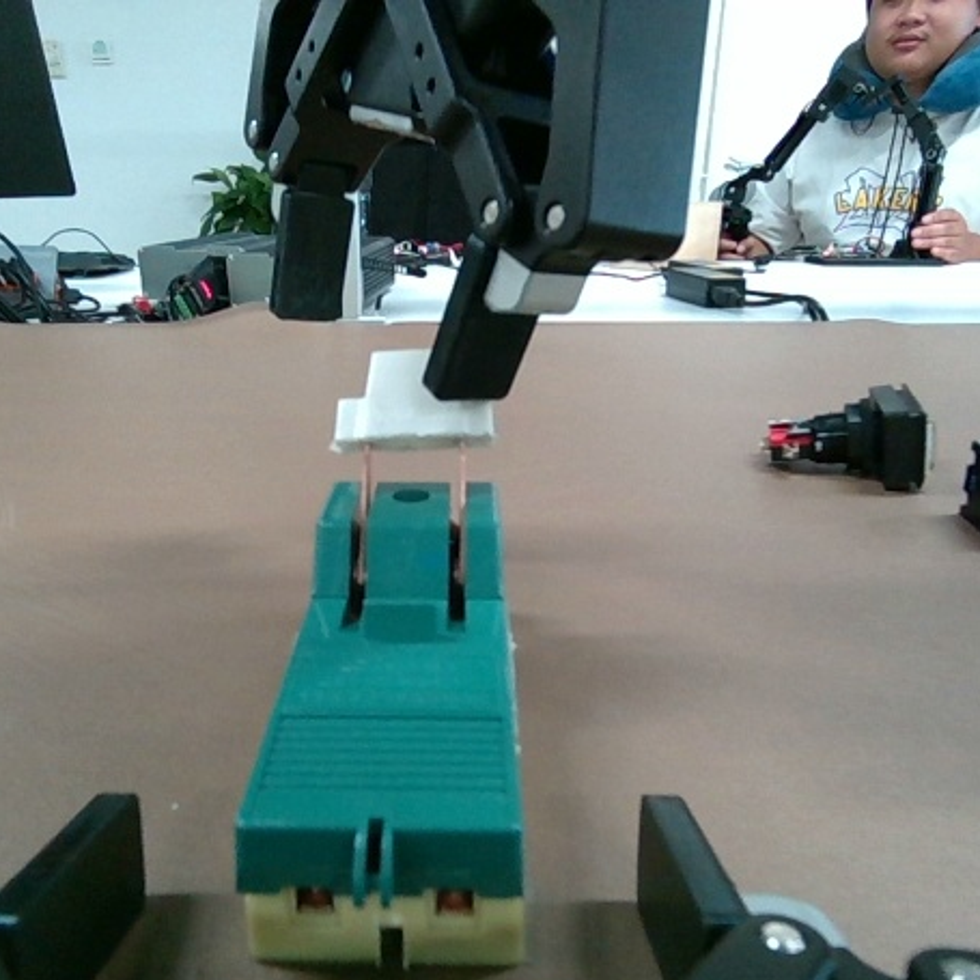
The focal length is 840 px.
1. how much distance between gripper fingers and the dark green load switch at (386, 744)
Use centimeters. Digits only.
3.7
